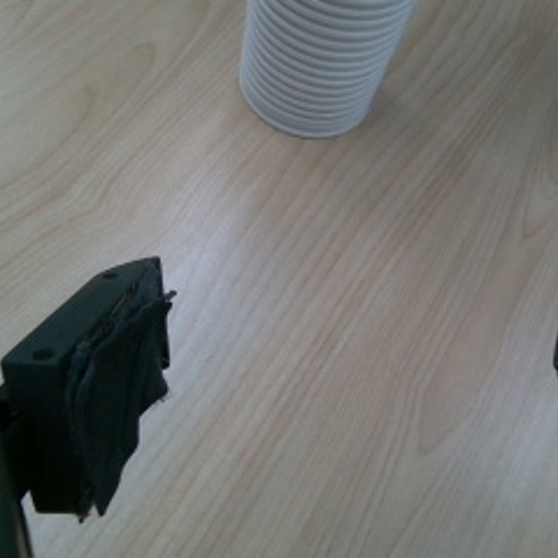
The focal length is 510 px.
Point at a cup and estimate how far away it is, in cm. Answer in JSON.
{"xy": [319, 43], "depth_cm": 20.9}
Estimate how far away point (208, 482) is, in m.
0.189
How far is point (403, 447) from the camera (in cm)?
20.9
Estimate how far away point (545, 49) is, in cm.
33.1
